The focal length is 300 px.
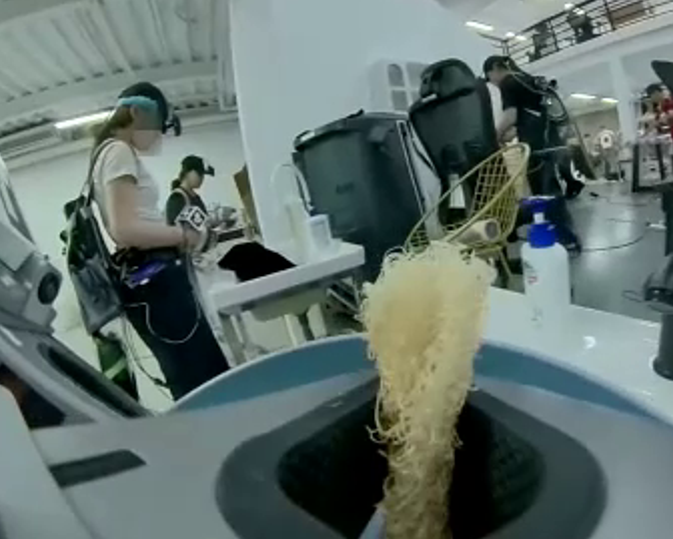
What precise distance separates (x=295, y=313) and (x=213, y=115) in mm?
4550

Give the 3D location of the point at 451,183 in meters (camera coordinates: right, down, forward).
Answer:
(0.497, -0.377, 1.223)

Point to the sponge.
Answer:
(421, 353)

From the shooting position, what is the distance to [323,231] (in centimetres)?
109.3

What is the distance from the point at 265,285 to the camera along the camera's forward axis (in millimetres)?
902

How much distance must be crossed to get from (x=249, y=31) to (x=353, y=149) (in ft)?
3.404

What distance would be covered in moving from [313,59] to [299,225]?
1893mm

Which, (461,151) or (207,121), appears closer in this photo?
(461,151)

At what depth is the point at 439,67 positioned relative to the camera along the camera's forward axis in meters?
1.046

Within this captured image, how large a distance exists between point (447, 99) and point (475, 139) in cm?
21.1

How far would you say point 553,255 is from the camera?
25.1cm

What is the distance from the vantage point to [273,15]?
1.518 m

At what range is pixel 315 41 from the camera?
2.294 meters

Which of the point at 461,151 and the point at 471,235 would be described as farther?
the point at 461,151

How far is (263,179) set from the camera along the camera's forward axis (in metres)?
1.698

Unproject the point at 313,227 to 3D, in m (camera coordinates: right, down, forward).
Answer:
(-0.083, -0.145, 1.073)

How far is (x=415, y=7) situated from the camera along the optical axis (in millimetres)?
2635

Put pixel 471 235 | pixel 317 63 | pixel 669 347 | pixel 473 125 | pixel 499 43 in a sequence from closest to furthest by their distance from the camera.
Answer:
pixel 669 347 < pixel 471 235 < pixel 473 125 < pixel 317 63 < pixel 499 43
